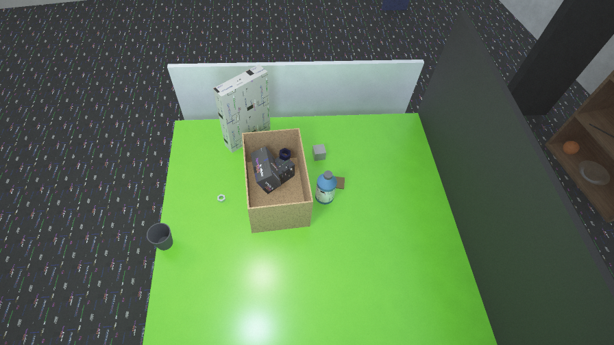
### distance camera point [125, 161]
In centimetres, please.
214

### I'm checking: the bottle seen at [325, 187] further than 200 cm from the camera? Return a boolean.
false

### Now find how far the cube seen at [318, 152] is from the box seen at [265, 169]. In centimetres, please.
27

